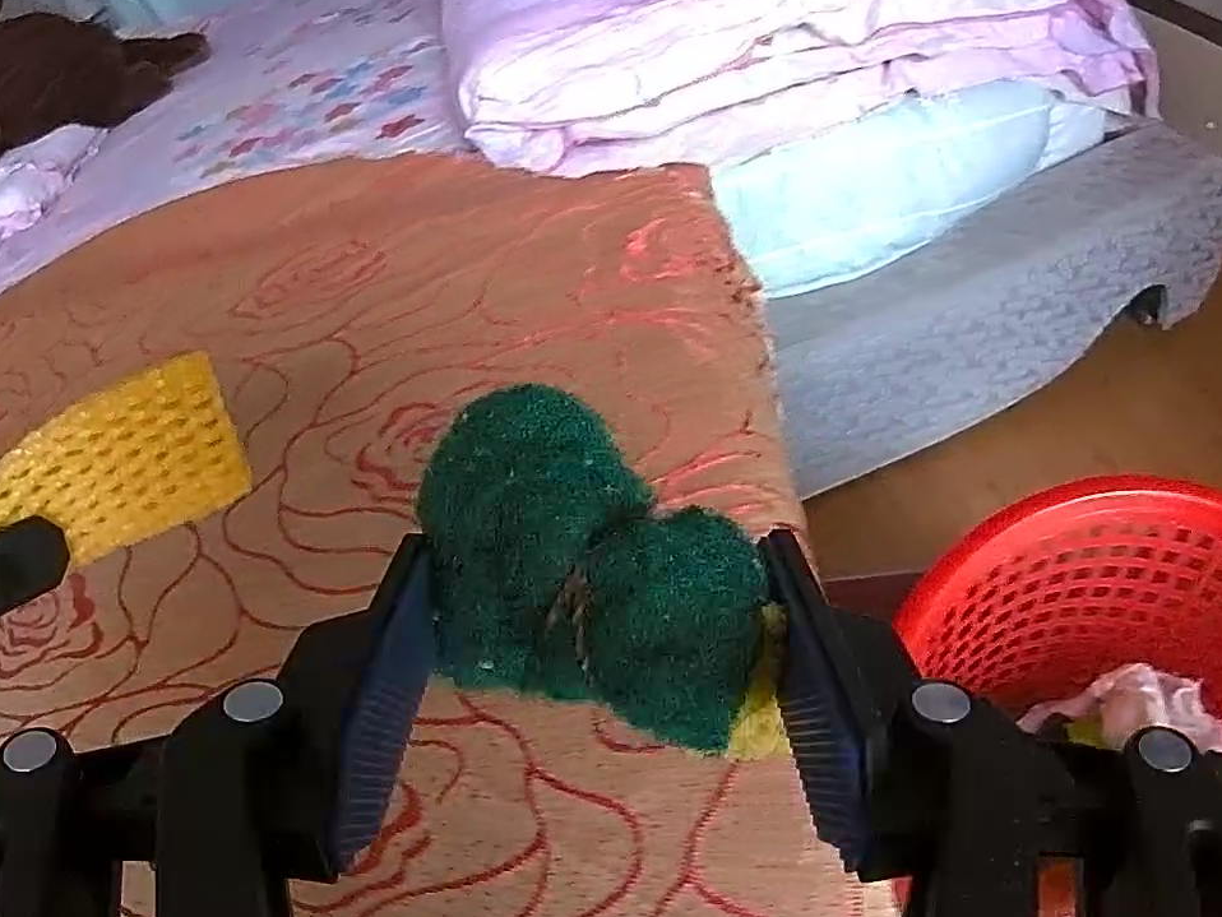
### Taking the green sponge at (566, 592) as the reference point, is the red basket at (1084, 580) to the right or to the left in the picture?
right

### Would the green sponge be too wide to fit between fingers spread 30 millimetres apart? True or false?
True.

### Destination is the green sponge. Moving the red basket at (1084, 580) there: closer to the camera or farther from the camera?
closer

